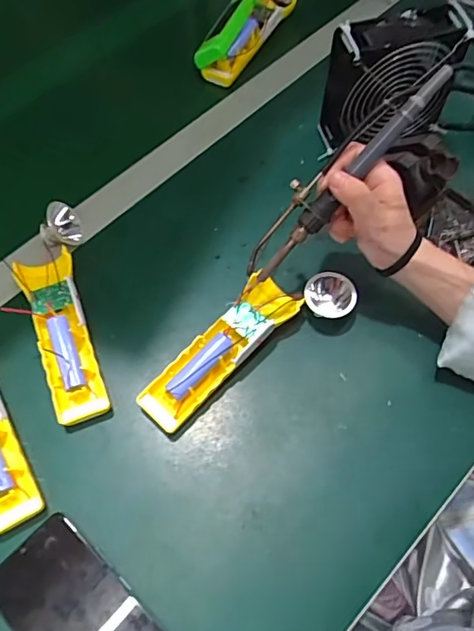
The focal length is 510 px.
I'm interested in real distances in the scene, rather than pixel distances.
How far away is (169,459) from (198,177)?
0.958ft

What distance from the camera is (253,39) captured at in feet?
2.076

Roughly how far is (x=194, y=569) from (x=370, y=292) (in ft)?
0.998

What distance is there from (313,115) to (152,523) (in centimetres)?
46.1

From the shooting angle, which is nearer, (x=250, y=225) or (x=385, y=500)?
(x=385, y=500)

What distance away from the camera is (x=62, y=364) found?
0.427 metres

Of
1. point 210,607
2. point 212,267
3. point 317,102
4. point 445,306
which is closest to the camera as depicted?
point 210,607

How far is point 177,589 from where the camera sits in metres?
0.370

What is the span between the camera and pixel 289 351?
454 millimetres

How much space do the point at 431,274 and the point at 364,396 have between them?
0.386 ft

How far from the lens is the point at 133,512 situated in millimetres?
392

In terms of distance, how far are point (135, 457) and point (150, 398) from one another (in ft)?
0.159

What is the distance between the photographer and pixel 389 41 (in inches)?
18.12

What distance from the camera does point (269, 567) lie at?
1.262 feet

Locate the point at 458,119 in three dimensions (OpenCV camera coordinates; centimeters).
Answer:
(24.5, -21.7, 57.4)

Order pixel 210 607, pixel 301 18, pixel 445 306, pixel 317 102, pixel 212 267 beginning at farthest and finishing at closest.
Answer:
pixel 301 18
pixel 317 102
pixel 212 267
pixel 445 306
pixel 210 607

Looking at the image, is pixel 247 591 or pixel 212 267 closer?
pixel 247 591

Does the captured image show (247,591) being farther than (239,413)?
No

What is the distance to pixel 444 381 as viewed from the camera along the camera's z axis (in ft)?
1.442

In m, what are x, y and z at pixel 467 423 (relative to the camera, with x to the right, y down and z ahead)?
(0.192, 0.090, 0.425)

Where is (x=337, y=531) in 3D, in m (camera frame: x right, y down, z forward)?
(0.079, 0.169, 0.396)

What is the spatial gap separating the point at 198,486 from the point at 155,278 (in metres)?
0.198

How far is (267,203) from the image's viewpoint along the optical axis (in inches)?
20.73
